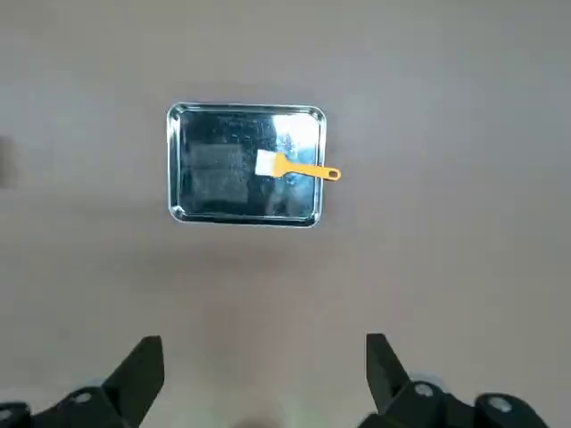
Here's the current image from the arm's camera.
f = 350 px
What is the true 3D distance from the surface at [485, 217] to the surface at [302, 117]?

360 millimeters.

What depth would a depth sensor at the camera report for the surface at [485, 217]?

593 millimeters.

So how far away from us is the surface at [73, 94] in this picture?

592 millimeters.

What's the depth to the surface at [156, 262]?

640 millimeters.

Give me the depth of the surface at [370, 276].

625 millimeters.

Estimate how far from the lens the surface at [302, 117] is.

580 millimeters.

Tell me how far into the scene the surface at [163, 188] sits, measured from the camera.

614 millimeters.

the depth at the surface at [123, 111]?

593 millimeters.

